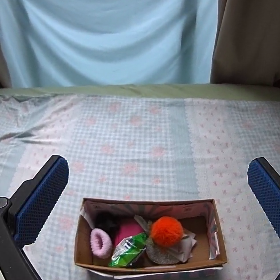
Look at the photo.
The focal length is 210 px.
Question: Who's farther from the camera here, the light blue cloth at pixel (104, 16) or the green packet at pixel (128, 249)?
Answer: light blue cloth

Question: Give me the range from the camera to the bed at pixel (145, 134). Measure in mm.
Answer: 761

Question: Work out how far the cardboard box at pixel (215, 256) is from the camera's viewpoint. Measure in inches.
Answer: 16.7

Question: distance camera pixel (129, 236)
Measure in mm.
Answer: 490

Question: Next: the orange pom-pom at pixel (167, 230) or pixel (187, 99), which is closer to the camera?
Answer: orange pom-pom at pixel (167, 230)

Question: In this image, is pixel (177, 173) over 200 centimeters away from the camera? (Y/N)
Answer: N.

